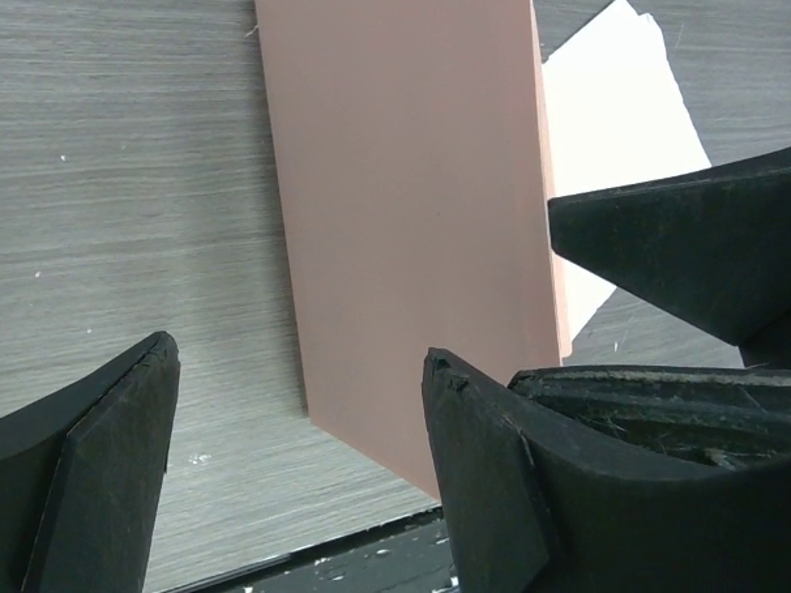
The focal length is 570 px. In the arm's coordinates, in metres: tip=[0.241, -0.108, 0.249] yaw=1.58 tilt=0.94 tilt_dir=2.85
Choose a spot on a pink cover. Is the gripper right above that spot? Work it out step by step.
Pink cover: at (401, 43)
Spot straight below the gripper: (168, 312)
Error right in the image ≈ 0.074 m
Error up in the image ≈ 0.123 m
Image right, in the arm's axes = (cos(yaw), sin(yaw)) = (cos(1.58), sin(1.58)) = (-0.009, 1.000)
Image up, in the arm's axes = (-sin(yaw), cos(yaw)) = (-1.000, -0.009)
Move = error right × image right + error up × image up = 0.074 × (-0.009, 1.000) + 0.123 × (-1.000, -0.009) = (-0.124, 0.073) m
New position = tip + move = (0.241, -0.108) + (-0.124, 0.073) = (0.117, -0.035) m
Length of the move = √((-0.124)² + 0.073²) = 0.144 m
Lined up (within 0.02 m)? 0.144 ≥ 0.02, so no
